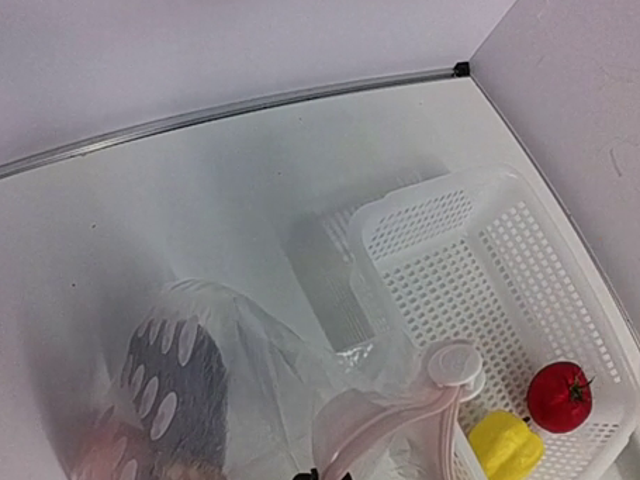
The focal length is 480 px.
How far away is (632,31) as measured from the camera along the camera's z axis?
0.54m

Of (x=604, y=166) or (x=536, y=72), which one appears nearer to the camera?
(x=604, y=166)

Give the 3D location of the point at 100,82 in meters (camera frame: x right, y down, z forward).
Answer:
(-0.228, -0.164, 0.444)

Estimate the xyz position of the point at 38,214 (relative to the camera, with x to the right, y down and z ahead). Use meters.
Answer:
(-0.286, -0.026, 0.429)

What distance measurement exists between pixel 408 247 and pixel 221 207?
0.696 ft

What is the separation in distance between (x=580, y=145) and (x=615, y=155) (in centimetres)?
6.4

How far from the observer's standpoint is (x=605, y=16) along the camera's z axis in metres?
0.56

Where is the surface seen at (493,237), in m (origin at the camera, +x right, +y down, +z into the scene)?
(0.217, -0.004, 0.574)

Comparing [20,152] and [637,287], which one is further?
[637,287]

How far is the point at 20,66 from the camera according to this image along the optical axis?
0.36 m

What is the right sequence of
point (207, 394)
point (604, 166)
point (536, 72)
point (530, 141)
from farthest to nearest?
point (530, 141), point (536, 72), point (604, 166), point (207, 394)

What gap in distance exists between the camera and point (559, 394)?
462mm

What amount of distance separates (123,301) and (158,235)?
7.8cm

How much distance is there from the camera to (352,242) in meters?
0.42

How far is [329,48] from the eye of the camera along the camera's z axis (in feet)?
1.94

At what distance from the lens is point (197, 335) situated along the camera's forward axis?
42.4 centimetres

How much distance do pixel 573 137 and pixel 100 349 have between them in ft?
2.35

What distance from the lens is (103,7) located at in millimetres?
366

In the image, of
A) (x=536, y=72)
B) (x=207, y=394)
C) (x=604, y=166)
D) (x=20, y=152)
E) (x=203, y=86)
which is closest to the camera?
(x=207, y=394)

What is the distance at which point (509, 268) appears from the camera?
565mm

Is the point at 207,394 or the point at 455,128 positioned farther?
the point at 455,128

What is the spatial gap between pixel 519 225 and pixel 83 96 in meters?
0.52

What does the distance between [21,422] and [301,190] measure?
38.2 cm
